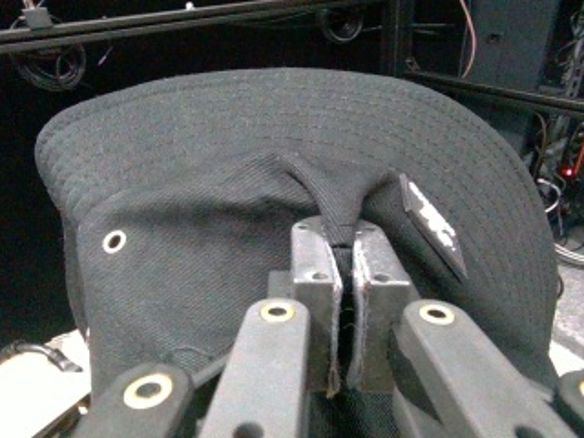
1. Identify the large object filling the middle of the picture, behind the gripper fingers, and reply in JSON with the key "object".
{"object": "black hat"}
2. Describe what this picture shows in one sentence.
A robot gripper pinches the fabric of a black hat with a stitched brim, with dark equipment and cables in the background.
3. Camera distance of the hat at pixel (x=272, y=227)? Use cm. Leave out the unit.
11.6
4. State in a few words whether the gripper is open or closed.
Closed on some fabric
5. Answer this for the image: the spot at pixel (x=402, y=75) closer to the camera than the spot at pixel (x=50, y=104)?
no
